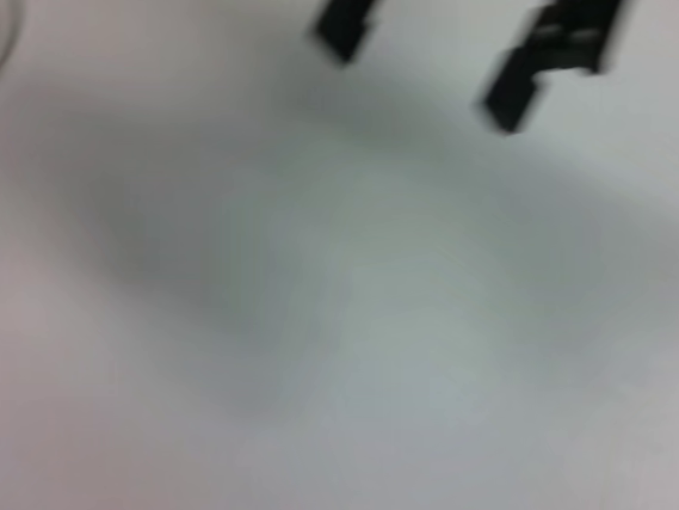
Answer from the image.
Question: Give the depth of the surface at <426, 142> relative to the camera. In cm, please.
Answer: Approx. 36.1 centimeters

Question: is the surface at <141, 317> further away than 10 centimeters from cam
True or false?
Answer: True

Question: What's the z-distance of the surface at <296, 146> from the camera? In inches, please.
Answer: Approx. 13.5 inches

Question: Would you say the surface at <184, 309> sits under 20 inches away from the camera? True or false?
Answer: True

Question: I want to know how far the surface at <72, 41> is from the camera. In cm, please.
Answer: Approx. 34.1 centimeters

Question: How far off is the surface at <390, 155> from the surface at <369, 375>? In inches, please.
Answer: Approx. 4.4 inches

